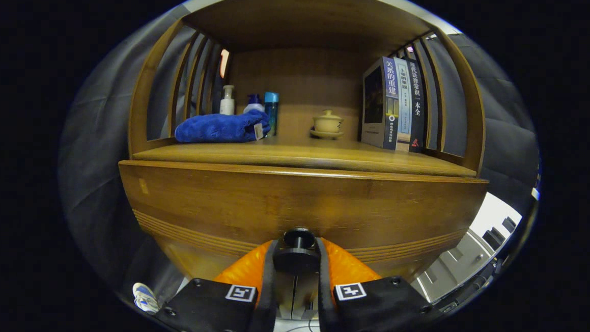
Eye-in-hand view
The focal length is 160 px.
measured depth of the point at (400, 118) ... 28 centimetres
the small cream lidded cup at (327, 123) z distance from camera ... 40 centimetres
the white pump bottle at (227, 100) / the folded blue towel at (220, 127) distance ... 24 centimetres
